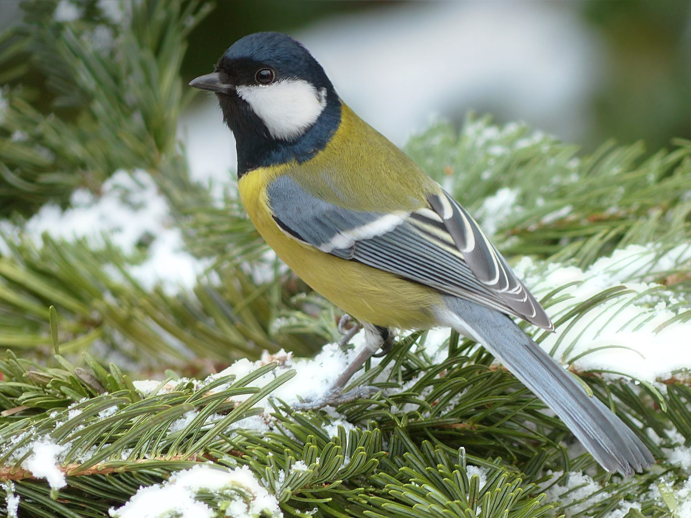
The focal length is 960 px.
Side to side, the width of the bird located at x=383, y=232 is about 0.054 metres.
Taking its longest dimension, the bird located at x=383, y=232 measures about 0.126 metres.
